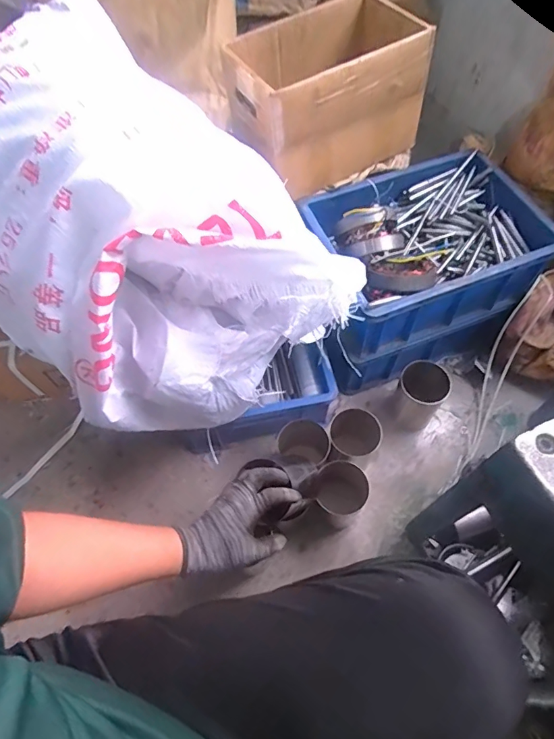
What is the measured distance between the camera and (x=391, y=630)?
1.126 feet

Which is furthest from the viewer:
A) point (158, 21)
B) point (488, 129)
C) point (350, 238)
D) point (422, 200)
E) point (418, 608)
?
point (488, 129)

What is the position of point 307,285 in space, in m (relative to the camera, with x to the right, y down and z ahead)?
(0.033, -0.090, 0.489)

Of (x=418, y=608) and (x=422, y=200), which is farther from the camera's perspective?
(x=422, y=200)

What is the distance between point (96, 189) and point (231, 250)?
16.6cm

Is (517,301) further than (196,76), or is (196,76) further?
(196,76)

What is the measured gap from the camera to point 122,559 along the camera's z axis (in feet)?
1.61

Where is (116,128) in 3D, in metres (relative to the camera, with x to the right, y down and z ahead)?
(-0.184, -0.275, 0.535)

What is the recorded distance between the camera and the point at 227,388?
2.001 feet

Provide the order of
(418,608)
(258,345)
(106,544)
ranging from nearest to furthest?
1. (418,608)
2. (106,544)
3. (258,345)

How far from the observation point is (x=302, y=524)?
829 mm

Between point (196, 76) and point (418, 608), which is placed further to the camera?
point (196, 76)

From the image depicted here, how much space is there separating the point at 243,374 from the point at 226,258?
0.17 metres

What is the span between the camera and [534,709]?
65.6 centimetres

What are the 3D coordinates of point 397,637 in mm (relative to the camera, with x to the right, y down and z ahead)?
(93, 209, 339)

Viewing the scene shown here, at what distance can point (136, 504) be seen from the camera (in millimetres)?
880

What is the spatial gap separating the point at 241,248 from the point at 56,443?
0.69m

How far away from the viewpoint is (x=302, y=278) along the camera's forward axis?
1.605ft

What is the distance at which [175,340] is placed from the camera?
1.906 ft

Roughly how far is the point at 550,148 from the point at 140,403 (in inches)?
35.46

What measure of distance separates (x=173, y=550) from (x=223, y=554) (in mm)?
64

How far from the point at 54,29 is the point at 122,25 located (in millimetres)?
581

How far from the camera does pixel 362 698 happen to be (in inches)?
12.96
